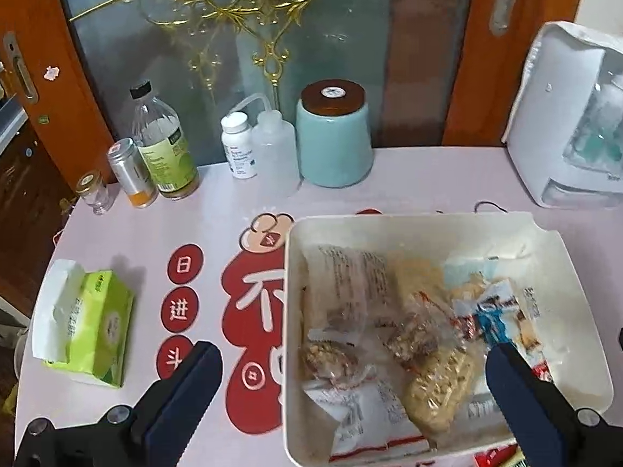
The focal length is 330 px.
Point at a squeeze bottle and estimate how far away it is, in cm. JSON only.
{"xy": [274, 149], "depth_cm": 41.7}
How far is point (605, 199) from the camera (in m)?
0.464
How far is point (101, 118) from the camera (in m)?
0.406
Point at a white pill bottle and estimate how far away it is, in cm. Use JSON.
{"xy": [239, 147], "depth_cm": 44.7}
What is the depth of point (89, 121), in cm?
40.0
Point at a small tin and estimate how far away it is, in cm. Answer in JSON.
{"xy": [131, 171], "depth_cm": 41.1}
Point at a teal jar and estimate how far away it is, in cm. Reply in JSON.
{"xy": [334, 141], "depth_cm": 42.3}
